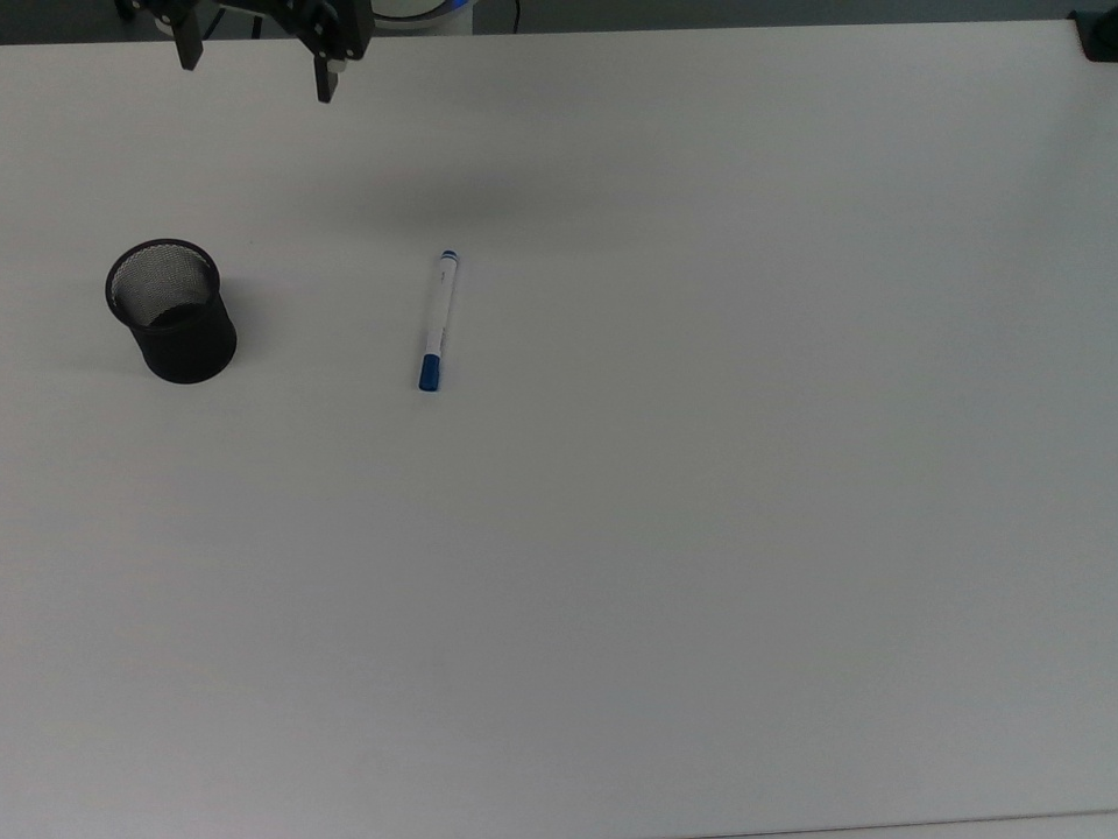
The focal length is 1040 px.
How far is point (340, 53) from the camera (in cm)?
63.5
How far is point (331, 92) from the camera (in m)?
0.67
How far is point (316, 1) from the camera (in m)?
0.62
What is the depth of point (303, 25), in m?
0.61
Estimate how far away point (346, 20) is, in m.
0.60
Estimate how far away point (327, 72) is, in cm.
65.1
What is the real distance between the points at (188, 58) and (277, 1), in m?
0.10
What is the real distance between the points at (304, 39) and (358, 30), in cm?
3.6
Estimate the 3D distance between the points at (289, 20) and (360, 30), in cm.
4.4
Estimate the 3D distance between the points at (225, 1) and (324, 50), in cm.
6.3
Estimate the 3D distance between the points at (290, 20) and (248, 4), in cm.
2.9
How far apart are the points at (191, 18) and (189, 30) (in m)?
0.008
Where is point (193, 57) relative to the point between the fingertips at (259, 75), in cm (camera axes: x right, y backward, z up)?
-4.2, 0.3, 1.1
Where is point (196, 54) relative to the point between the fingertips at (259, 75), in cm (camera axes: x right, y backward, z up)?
-4.1, -0.1, 1.4
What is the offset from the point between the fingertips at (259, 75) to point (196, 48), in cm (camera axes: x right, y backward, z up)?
-4.1, 0.1, 1.7
